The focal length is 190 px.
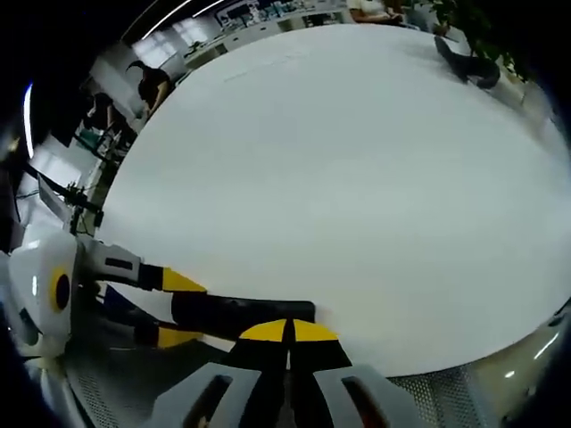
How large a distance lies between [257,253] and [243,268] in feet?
0.065

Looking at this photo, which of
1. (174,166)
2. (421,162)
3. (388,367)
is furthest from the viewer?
(174,166)

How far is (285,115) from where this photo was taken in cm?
22.7

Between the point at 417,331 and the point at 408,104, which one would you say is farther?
the point at 408,104

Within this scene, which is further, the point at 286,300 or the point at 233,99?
the point at 233,99

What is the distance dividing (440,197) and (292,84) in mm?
293

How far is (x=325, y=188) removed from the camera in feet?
0.555

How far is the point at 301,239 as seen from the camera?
16.0 centimetres

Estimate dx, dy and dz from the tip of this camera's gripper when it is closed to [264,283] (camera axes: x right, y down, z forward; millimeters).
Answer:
(-31, -9, 29)

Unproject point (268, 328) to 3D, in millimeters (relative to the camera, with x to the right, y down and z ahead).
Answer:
(-10, 53, 91)

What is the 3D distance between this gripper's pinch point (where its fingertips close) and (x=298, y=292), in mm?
19

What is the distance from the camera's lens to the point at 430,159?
14.3cm

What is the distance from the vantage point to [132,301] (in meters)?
0.215

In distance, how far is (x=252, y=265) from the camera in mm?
166

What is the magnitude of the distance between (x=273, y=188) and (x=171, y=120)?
47.0 cm

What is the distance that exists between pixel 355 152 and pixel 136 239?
14.10 inches

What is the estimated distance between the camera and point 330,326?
0.128 metres

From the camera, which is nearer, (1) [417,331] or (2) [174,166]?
(1) [417,331]

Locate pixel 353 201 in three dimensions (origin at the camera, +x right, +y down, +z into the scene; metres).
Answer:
(0.058, -0.024, 0.156)

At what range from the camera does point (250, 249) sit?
0.173 m

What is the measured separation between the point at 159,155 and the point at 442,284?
51.8 centimetres

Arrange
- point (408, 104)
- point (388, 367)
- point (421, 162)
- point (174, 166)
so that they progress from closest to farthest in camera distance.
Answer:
point (388, 367)
point (421, 162)
point (408, 104)
point (174, 166)

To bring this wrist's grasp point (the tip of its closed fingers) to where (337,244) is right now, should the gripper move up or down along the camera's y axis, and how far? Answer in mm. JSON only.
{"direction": "up", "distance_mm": 43}

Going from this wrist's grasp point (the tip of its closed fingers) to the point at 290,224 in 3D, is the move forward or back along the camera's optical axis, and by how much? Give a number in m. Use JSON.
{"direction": "forward", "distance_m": 0.040}

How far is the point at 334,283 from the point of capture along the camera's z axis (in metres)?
0.139

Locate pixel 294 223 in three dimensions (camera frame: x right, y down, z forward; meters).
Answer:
(0.007, -0.006, 0.167)

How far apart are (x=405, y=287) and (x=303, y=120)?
0.217 meters
